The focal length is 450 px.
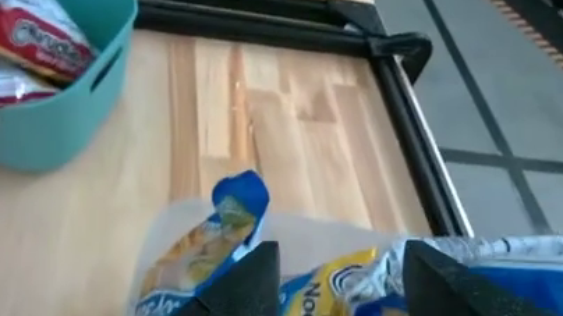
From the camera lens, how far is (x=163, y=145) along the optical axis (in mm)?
350

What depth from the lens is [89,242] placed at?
0.937 ft

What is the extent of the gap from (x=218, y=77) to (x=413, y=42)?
0.20 metres

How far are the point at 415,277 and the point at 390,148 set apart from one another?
1.049 ft

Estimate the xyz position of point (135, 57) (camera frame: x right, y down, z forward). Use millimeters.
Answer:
(-124, -85, 403)

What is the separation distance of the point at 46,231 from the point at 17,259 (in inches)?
0.89

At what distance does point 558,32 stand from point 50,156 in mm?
2987

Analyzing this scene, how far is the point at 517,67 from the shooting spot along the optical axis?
2.23 m

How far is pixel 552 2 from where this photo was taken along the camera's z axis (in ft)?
9.22

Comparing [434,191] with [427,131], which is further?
[427,131]

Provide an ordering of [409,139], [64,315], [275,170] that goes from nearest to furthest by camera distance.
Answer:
[64,315], [275,170], [409,139]

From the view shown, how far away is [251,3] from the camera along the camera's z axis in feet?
1.56

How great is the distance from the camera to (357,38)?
47.5 centimetres

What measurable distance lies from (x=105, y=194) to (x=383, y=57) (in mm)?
300

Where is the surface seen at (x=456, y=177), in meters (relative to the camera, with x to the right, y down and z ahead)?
(0.645, 0.072, 1.633)

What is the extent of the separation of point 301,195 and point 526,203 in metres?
1.57

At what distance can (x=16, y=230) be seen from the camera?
0.920ft

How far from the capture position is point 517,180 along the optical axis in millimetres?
1697

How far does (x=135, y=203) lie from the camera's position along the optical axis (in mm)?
311

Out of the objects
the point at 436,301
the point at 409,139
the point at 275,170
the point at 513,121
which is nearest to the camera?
the point at 436,301

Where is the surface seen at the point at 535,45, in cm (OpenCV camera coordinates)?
(138.7, -61.6, 242.6)

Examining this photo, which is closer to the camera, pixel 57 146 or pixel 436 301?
pixel 436 301

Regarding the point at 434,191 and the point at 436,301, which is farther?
the point at 434,191
